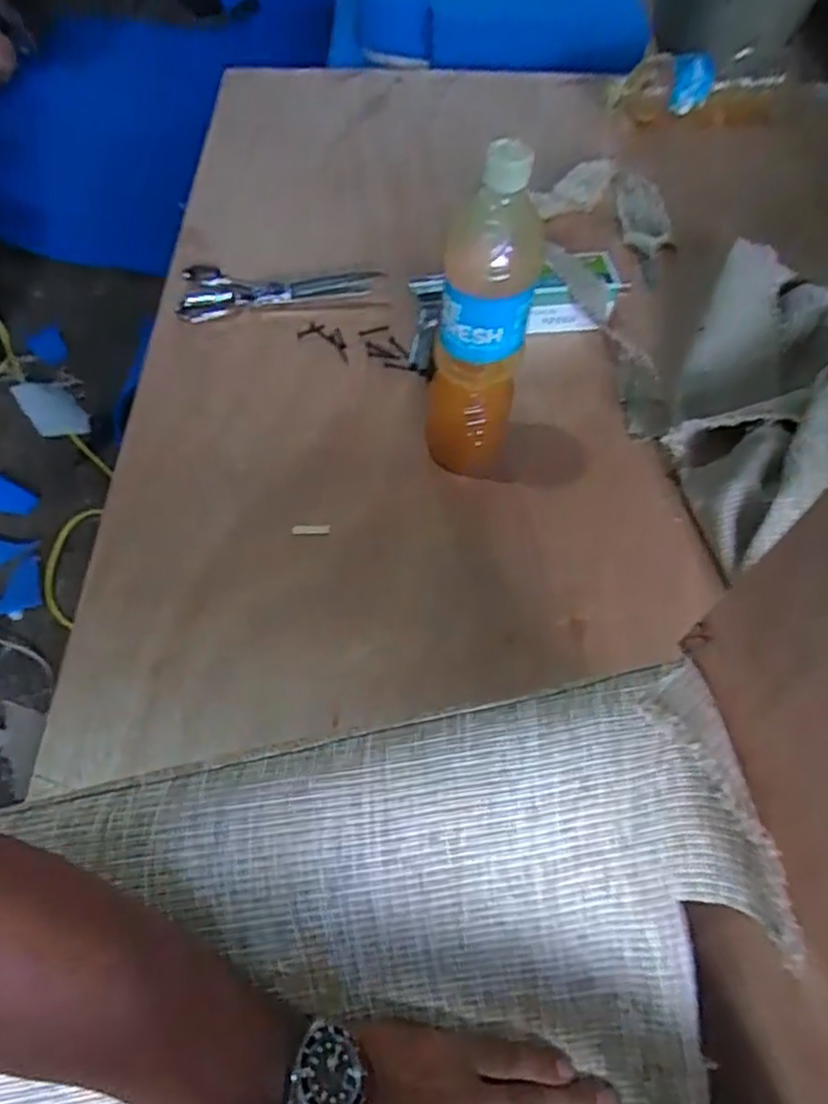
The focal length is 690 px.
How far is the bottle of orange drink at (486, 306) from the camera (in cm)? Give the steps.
Endpoints: (522, 140), (447, 471)
Real span ≈ 28.7 cm
Span in pixels = √((522 - 447)² + (471 - 140)²) = 339 px
Distance from the camera = focal length × real span / span in pixels = 690 × 28.7 / 339 = 58.4 cm
